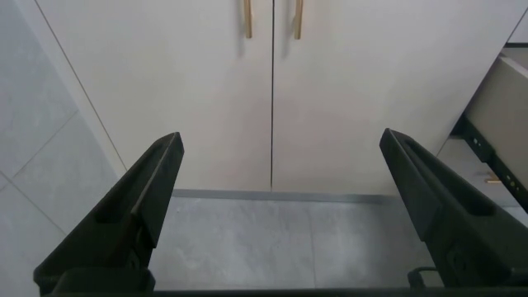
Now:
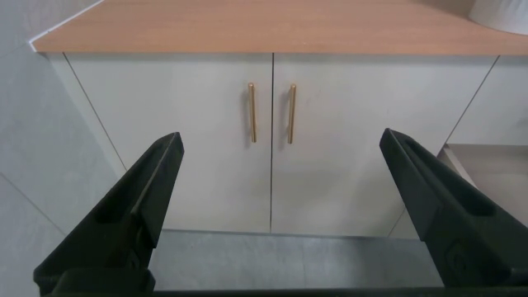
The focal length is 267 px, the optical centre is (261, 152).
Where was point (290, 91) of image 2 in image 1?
out of view
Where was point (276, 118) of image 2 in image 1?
[279, 2]
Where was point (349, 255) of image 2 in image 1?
[364, 221]
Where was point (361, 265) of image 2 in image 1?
[380, 232]
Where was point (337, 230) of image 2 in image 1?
[351, 187]
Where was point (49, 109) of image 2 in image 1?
out of view
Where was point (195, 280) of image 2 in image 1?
[181, 250]
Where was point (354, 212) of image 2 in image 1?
[374, 159]
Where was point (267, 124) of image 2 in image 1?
[267, 14]
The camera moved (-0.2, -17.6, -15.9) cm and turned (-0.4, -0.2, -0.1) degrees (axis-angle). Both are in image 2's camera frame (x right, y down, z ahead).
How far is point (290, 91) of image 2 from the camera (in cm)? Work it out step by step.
Same point in image 1: out of view, so can't triangulate
Depth by eye: about 51.9 cm
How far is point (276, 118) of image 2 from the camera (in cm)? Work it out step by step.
Same point in image 1: (279, 2)
Lens distortion: small
With the camera's turn undone = (279, 2) rotated by (0.4, 0.2, 0.1) degrees = (280, 0)
Parallax in y = 0 - 118 = -118 px
Pixels from centre = 0 - 152 = -152 px
Depth = (focal length * move down - pixels from centre * move ahead) / parallax = (267 * (-17.6) - (-152) * (-15.9)) / (-118) = (-4699.2 - 2416.8) / (-118) = -7116 / (-118) = 60.3 cm
